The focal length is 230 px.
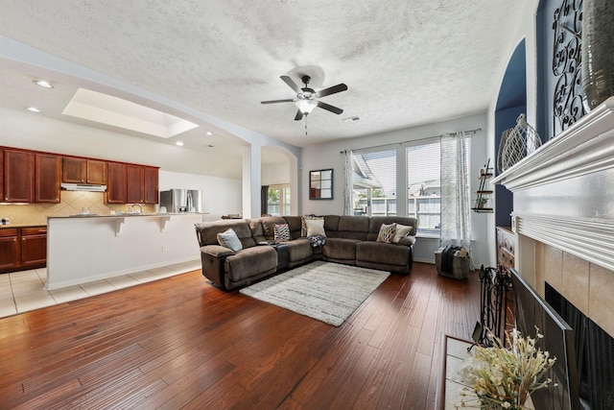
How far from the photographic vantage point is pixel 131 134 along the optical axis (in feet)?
16.4

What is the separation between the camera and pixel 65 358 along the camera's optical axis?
71.1 inches

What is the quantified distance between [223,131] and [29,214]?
4.41m

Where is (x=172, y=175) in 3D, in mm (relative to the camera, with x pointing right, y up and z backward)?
(-4031, 889, -6793)

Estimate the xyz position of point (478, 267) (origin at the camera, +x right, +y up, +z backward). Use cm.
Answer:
(312, -113, -413)

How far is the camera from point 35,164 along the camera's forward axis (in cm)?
449

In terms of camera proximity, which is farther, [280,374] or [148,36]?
[148,36]

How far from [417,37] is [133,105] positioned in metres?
5.02

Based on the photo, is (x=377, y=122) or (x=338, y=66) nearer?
(x=338, y=66)

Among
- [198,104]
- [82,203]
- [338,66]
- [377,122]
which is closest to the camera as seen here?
[338,66]

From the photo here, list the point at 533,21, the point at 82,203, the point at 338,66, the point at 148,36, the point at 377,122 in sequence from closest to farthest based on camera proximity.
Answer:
the point at 533,21, the point at 148,36, the point at 338,66, the point at 377,122, the point at 82,203

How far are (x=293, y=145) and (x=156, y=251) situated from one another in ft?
12.9

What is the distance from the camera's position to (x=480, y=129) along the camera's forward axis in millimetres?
4035

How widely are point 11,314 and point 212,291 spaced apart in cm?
204

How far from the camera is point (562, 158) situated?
92 cm

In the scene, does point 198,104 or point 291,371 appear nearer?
point 291,371

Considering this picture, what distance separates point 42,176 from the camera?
4578 mm

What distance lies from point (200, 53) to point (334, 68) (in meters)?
1.47

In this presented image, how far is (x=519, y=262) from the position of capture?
176 centimetres

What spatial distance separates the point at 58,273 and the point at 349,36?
194 inches

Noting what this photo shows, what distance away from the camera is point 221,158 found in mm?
7145

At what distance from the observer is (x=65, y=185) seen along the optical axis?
15.8ft

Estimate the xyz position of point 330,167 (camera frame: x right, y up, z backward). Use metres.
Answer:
(0.60, 0.96, -5.84)
